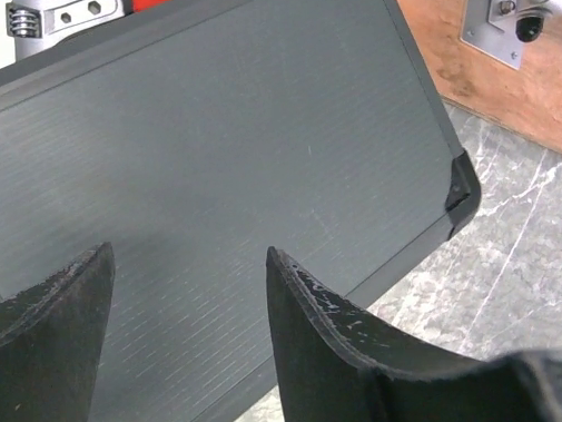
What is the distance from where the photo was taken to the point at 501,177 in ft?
1.914

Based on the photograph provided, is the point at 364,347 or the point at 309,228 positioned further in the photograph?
the point at 309,228

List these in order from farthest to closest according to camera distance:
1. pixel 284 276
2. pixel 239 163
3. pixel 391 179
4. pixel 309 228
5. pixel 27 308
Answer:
pixel 391 179 → pixel 309 228 → pixel 239 163 → pixel 284 276 → pixel 27 308

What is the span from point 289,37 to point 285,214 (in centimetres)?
10.4

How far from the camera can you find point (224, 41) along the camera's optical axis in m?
0.259

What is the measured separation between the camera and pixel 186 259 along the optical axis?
0.254 metres

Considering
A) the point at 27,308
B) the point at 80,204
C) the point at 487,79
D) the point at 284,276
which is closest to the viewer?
the point at 27,308

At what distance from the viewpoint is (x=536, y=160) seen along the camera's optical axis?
0.620 meters

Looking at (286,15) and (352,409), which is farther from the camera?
(286,15)

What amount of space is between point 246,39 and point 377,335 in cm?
22.0

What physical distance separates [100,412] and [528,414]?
0.236 meters

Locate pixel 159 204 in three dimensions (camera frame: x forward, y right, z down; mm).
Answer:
(244, -63, -3)

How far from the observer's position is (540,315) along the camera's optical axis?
0.644 meters

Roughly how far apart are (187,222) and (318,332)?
0.180 m

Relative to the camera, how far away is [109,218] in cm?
22.9

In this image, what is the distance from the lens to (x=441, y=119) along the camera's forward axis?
0.363 m

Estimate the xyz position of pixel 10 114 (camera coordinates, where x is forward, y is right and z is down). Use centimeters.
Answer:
(20.0, -12.2, -4.4)

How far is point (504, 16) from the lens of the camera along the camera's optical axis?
0.515 meters

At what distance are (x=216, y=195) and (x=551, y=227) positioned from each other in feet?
1.743

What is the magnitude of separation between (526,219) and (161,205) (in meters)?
0.510

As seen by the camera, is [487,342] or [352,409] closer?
[352,409]

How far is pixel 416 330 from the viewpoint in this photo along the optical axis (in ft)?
1.703

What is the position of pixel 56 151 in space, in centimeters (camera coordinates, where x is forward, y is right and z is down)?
(21.2, -10.6, -2.8)
